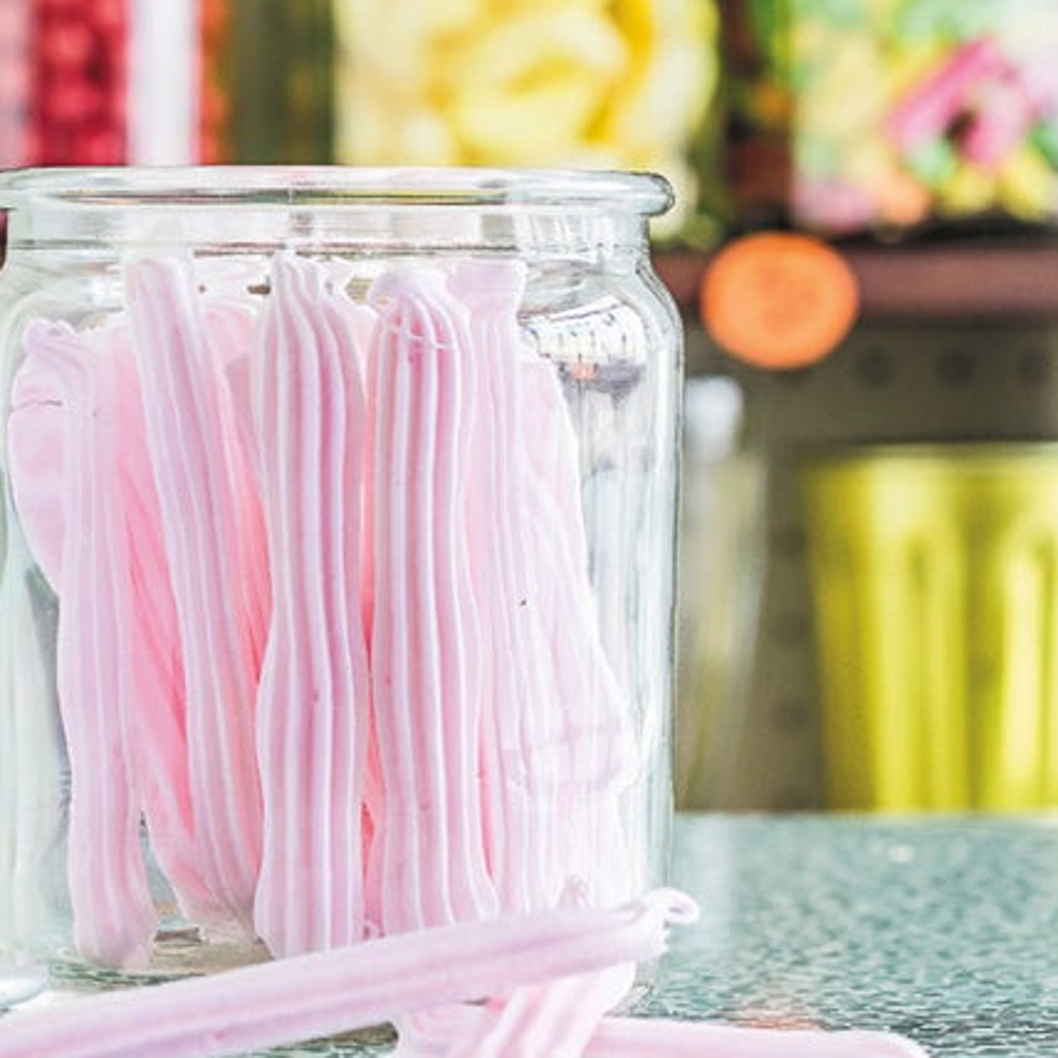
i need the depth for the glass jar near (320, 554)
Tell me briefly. 97.1 cm.
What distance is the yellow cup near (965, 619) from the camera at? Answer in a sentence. It's roughly 168.4 cm from the lens.
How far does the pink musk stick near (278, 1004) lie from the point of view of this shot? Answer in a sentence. It's roughly 93.9 cm from the lens.
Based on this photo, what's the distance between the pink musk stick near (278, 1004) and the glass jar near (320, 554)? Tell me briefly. Roughly 8.8 cm in a straight line.
